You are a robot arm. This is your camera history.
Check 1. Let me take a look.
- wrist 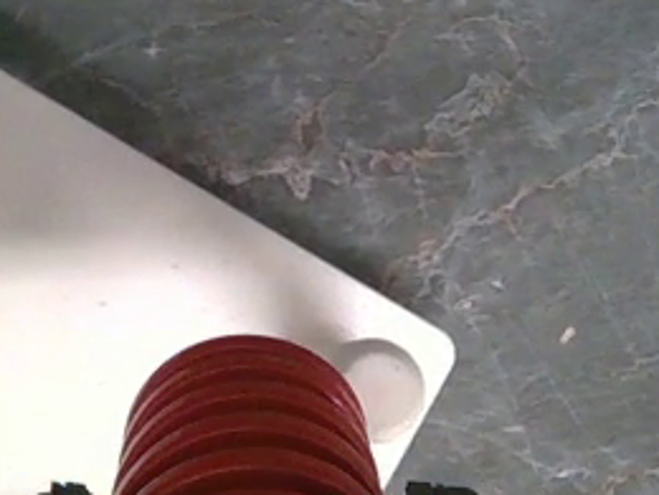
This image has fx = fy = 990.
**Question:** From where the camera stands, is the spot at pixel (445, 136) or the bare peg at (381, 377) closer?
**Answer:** The bare peg at (381, 377)

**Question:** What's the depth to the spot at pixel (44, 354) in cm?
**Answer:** Approximately 18.0 cm

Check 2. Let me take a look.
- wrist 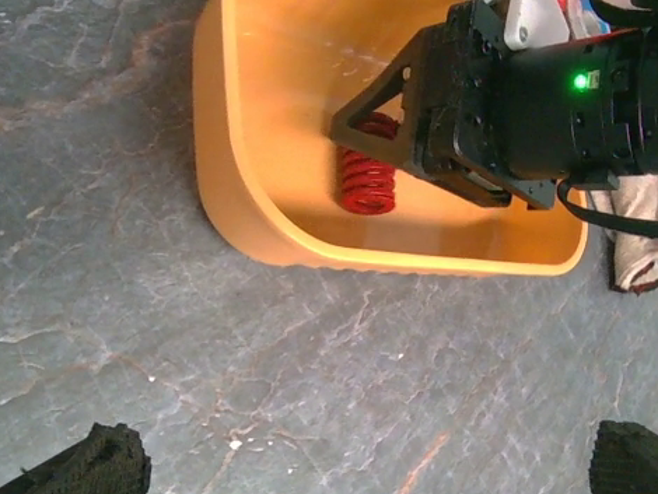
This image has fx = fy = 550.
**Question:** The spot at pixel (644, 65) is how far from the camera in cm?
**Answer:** Approximately 18.6 cm

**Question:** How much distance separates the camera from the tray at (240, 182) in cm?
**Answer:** Approximately 21.4 cm

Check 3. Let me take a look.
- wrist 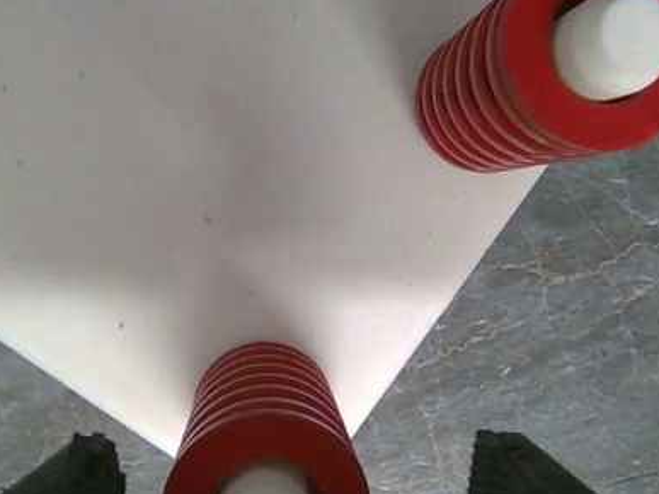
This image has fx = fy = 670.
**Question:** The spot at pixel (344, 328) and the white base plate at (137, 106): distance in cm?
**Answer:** Approximately 6.3 cm

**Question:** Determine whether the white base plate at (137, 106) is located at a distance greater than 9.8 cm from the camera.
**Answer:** Yes

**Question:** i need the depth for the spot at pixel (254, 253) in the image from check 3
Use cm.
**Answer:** Approximately 14.0 cm

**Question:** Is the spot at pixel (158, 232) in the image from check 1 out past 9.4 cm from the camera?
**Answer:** Yes

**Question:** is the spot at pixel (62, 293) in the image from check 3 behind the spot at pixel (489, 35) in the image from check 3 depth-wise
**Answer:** Yes

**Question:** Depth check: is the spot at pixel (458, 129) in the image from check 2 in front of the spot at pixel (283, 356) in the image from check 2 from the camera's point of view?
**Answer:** Yes

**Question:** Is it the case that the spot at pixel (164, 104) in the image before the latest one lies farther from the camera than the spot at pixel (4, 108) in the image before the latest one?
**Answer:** Yes

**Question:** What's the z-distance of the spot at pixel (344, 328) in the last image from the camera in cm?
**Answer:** Approximately 14.0 cm

